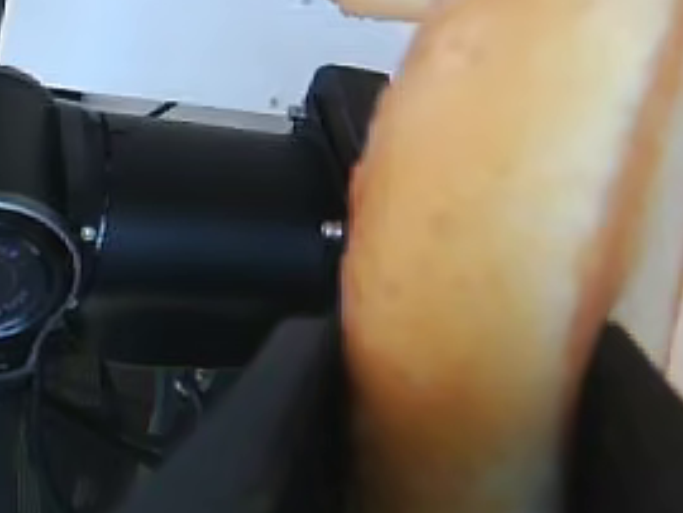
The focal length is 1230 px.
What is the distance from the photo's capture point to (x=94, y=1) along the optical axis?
37.95 inches

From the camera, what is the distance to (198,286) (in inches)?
18.51

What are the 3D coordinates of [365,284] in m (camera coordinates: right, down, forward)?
(0.002, 0.002, 0.109)

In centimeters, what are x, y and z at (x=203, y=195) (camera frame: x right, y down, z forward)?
(-5.1, -2.3, 46.4)

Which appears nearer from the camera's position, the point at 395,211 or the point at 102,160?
the point at 395,211

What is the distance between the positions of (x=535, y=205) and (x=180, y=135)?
0.388m

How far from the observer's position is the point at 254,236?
0.470 metres

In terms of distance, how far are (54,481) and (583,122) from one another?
49.6 cm

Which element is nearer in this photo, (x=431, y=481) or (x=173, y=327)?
(x=431, y=481)

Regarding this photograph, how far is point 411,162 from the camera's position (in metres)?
0.104

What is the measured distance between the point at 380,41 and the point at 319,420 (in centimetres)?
97.1

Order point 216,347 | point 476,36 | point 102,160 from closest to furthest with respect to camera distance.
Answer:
point 476,36 < point 102,160 < point 216,347

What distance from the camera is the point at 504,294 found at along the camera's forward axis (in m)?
0.100

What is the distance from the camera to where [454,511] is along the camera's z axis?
110 millimetres

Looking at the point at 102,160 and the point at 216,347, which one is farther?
the point at 216,347

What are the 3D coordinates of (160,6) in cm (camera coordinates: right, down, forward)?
(-14.3, -19.8, 98.1)

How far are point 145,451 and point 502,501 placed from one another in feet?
1.670

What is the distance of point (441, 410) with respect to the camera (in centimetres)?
10.6

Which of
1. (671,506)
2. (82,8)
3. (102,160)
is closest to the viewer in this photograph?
(671,506)

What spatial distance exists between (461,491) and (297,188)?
377mm

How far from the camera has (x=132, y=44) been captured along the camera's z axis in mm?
997

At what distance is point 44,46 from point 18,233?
1.949ft

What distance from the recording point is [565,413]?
4.13 inches
